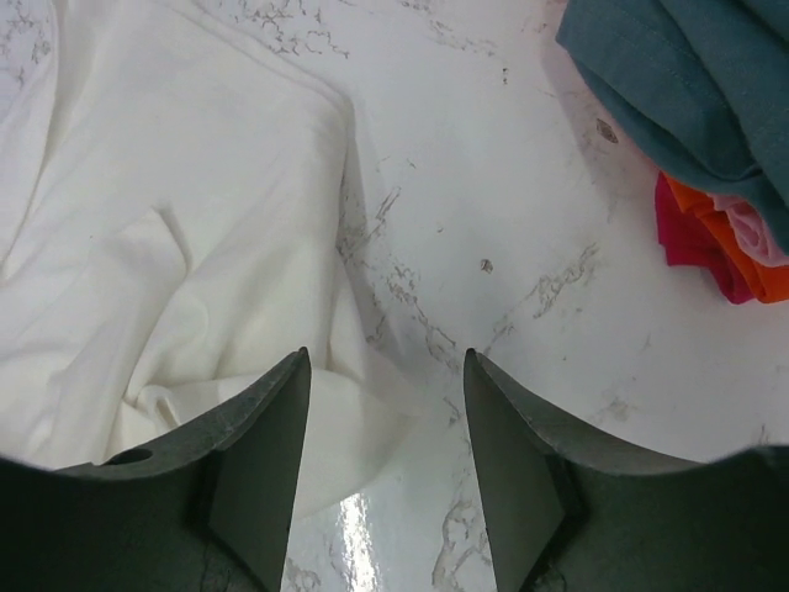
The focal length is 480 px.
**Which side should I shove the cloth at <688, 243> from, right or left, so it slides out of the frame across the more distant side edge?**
right

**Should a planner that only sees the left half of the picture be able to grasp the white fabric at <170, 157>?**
yes

